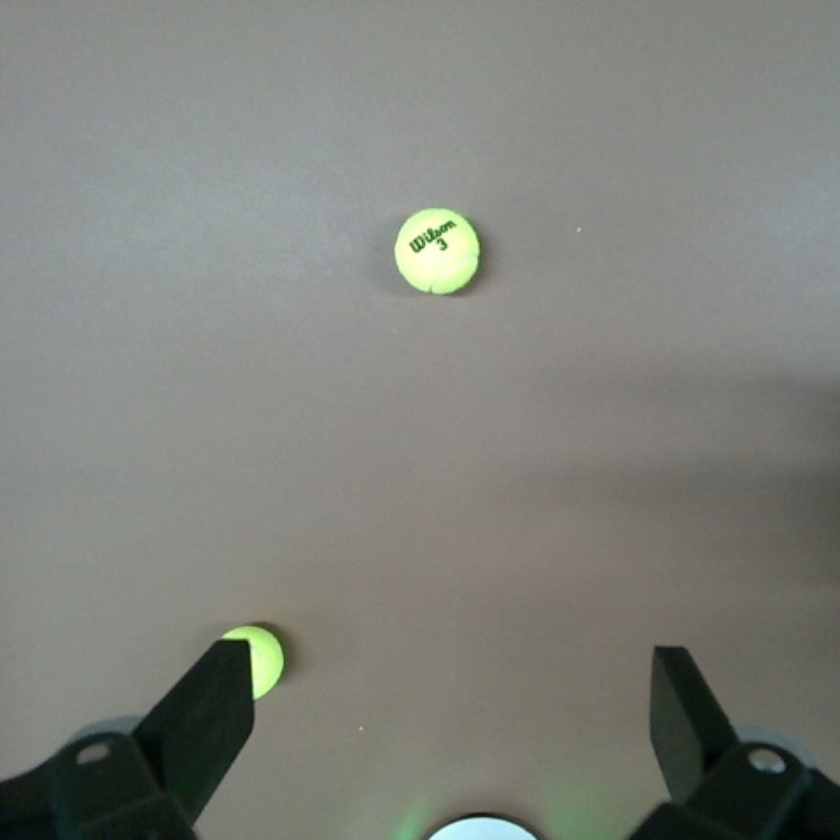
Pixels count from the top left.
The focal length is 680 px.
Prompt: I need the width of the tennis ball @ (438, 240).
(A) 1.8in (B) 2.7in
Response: (B) 2.7in

